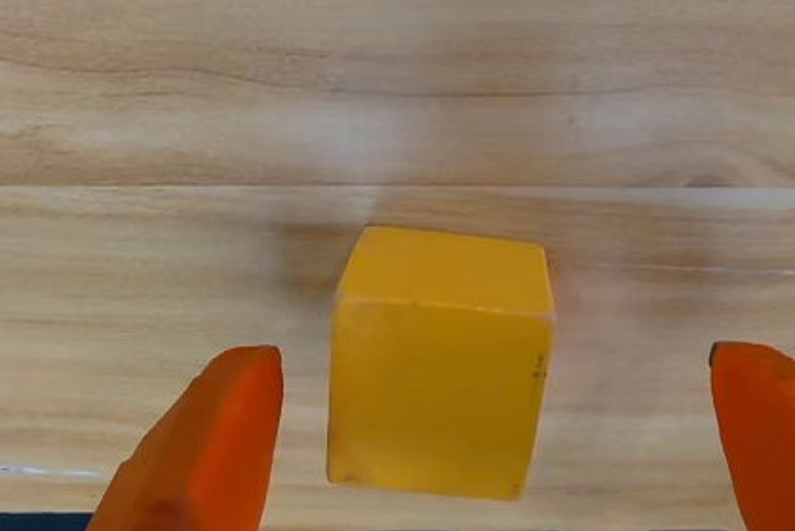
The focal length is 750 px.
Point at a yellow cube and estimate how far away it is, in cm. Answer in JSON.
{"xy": [436, 360], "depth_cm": 13.1}
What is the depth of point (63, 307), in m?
0.170
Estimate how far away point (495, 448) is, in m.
0.138
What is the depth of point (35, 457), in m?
0.188
